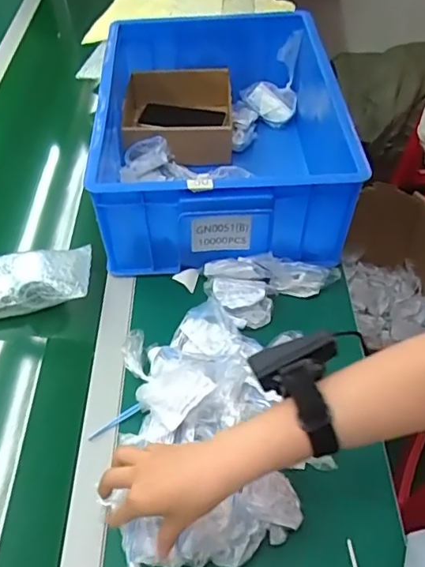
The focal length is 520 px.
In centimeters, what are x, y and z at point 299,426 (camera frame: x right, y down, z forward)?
(6.5, 10.9, 39.5)

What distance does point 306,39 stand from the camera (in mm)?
897

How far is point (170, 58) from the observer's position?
3.136 feet

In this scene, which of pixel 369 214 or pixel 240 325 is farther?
pixel 369 214

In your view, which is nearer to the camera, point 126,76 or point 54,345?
point 54,345

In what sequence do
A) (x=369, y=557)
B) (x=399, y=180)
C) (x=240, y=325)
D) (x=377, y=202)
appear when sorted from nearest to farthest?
(x=369, y=557), (x=240, y=325), (x=377, y=202), (x=399, y=180)

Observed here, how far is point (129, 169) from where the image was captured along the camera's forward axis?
847 mm

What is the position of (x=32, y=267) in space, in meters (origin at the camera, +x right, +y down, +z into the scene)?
(-0.239, -0.022, 0.683)

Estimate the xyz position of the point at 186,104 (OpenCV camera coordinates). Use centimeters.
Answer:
(-5.2, -34.4, 101.7)

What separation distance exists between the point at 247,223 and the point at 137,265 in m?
0.168

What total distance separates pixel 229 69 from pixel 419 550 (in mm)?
805

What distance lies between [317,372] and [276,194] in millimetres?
290

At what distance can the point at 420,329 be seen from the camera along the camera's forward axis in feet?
4.730

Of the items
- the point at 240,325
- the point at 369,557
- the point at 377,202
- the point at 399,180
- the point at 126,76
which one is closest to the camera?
the point at 369,557

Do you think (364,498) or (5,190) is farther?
(5,190)

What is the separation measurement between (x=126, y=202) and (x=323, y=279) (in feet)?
0.920

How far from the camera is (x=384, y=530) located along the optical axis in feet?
1.677

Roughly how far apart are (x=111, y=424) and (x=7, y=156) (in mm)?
1100

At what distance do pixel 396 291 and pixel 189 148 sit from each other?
2.880 ft

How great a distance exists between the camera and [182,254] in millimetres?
728

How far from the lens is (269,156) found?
930 mm

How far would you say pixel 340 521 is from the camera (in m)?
0.519

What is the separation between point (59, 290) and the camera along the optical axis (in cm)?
66.7
